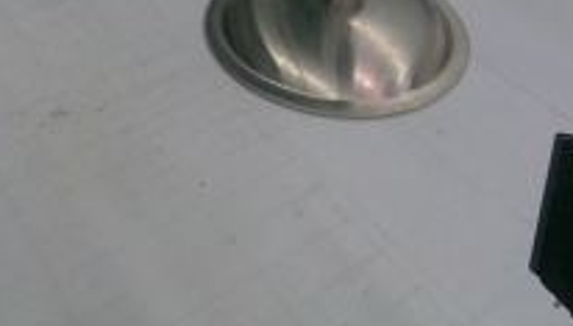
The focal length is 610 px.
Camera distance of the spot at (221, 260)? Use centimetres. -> Roughly 24.7 centimetres from the viewpoint.
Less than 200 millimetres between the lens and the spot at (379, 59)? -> nope
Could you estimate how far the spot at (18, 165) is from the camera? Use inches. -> Looks like 10.4 inches.
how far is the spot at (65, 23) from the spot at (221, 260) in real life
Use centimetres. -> Around 18.1 centimetres.
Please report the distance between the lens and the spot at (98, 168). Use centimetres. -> Roughly 27.0 centimetres from the viewpoint.
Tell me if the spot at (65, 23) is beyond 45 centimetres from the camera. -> nope
